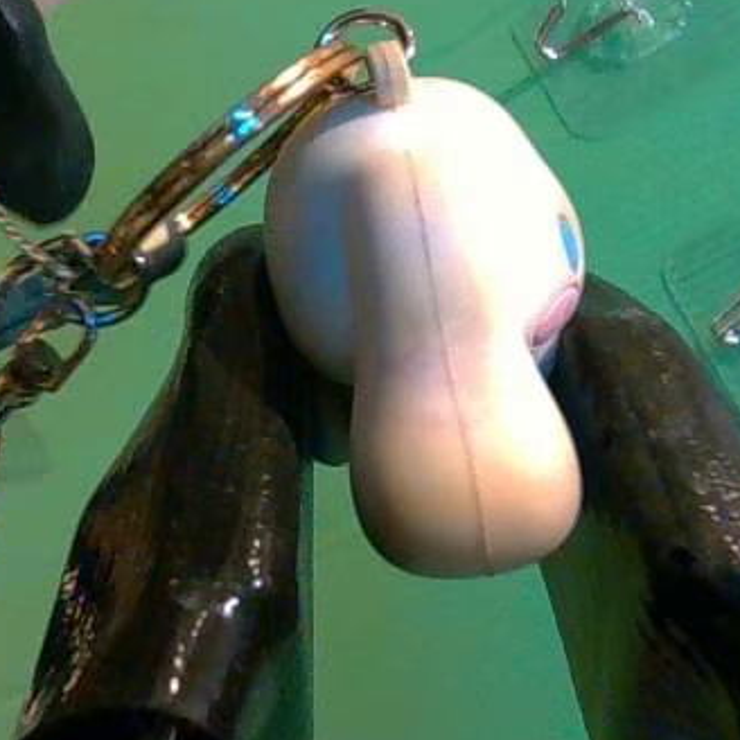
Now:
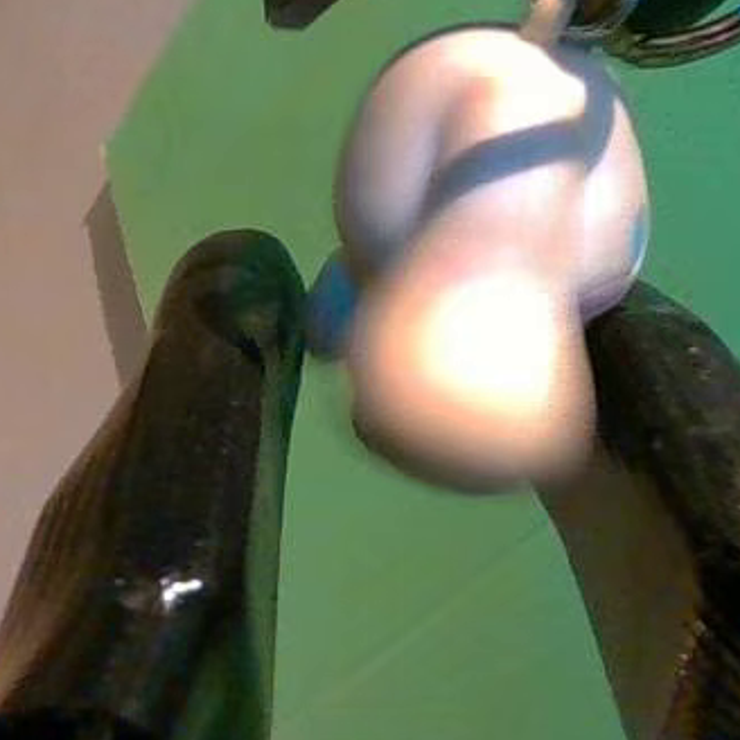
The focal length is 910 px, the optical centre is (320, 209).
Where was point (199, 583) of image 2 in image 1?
on the gripper
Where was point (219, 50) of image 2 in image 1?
hidden
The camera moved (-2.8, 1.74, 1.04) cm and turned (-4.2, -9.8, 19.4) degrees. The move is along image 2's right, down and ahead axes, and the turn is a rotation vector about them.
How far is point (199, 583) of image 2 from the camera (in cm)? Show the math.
Same point in image 1: it moves with the camera, so can't triangulate
Depth by eye ≈ 5.6 cm
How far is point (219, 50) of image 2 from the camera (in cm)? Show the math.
Same point in image 1: hidden, so can't triangulate
Depth by eye ≈ 40.8 cm
